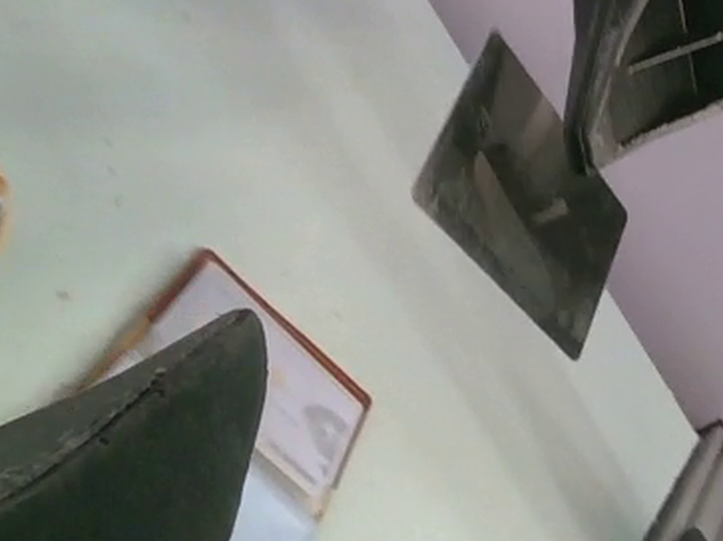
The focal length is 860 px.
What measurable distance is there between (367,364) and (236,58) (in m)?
0.193

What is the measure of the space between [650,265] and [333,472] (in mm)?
520

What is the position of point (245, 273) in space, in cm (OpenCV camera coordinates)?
(-5.0, 0.1, 40.3)

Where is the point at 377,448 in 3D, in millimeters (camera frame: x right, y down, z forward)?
(9, 82, 405)

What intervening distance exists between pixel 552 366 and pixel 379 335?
0.180 metres

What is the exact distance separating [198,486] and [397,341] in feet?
1.122

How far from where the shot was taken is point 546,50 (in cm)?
80.6

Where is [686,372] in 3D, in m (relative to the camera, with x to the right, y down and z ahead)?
(0.311, 0.100, 0.787)

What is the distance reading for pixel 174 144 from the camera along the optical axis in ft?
1.365

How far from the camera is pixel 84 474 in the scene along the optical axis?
9.4 centimetres

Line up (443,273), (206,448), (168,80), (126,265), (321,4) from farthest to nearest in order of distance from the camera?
(321,4), (443,273), (168,80), (126,265), (206,448)

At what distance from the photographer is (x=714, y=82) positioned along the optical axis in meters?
0.276

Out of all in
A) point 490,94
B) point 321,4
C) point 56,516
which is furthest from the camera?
point 321,4

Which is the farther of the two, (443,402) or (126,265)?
(443,402)

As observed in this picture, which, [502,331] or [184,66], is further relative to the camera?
[502,331]

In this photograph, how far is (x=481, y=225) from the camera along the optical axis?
207 mm

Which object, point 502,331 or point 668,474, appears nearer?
point 502,331

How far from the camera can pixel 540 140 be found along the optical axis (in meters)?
0.223

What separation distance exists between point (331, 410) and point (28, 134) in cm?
16.3

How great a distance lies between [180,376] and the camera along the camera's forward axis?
11.8 cm

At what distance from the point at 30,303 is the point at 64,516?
0.240 meters

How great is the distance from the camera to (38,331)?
1.025 feet

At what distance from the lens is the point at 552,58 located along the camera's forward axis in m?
0.804
